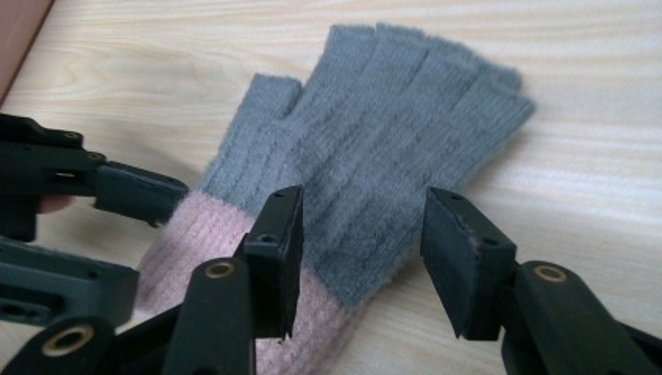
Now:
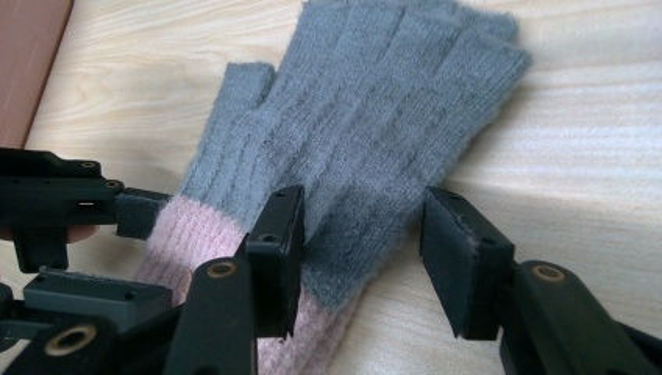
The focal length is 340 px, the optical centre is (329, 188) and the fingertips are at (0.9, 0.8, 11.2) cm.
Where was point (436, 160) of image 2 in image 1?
[449, 181]
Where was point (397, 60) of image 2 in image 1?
[419, 94]
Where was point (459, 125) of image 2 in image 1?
[471, 155]
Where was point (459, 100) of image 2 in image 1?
[472, 134]
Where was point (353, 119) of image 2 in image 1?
[376, 141]
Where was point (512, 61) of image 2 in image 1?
[519, 107]
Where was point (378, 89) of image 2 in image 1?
[400, 118]
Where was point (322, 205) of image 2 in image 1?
[342, 215]
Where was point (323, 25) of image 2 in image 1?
[351, 53]
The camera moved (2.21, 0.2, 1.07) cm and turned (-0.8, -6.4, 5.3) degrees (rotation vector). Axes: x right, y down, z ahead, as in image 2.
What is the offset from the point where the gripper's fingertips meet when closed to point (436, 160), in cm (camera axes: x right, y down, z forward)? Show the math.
Match in image 1: (449, 181)
Lens distortion: small
With the camera's turn undone = (449, 181) rotated by (0.8, 6.4, -5.3) degrees = (492, 162)
Parallax in x = 492 - 436 = 56 px
Pixels from centre = 492 - 329 = 163 px
Depth = (focal length * move right - pixels from centre * move ahead) / parallax = (340 * 2.21 - 163 * 1.07) / 56 = (751.4 - 174.41) / 56 = 576.99 / 56 = 10.3 cm
Right of the camera = (x - centre x) * depth / focal length = (436 - 329) * 10.3 / 340 = 3.2 cm
Down from the camera = (y - centre y) * depth / focal length = (160 - 188) * 10.3 / 340 = -0.8 cm
From the fingertips = (right, down, depth) - fingertips = (3.2, -0.8, 10.3) - (0.9, 0.8, 11.2) = (2.3, -1.6, -0.9) cm
If I closed now, would that point be between the fingertips? no
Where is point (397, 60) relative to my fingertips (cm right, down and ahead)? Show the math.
Match in image 1: (419, 94)
Lens distortion: small
With the camera's turn undone = (419, 94) rotated by (0.8, 6.4, -5.3) degrees = (452, 75)
Parallax in x = 452 - 397 = 55 px
Pixels from centre = 452 - 329 = 123 px
Depth = (focal length * move right - pixels from centre * move ahead) / parallax = (340 * 2.21 - 123 * 1.07) / 55 = (751.4 - 131.61) / 55 = 619.79 / 55 = 11.3 cm
Right of the camera = (x - centre x) * depth / focal length = (397 - 329) * 11.3 / 340 = 2.3 cm
Down from the camera = (y - centre y) * depth / focal length = (60 - 188) * 11.3 / 340 = -4.3 cm
From the fingertips = (right, down, depth) - fingertips = (2.3, -4.3, 11.3) - (0.9, 0.8, 11.2) = (1.4, -5.1, 0.1) cm
If I closed now, would that point be between the fingertips? no
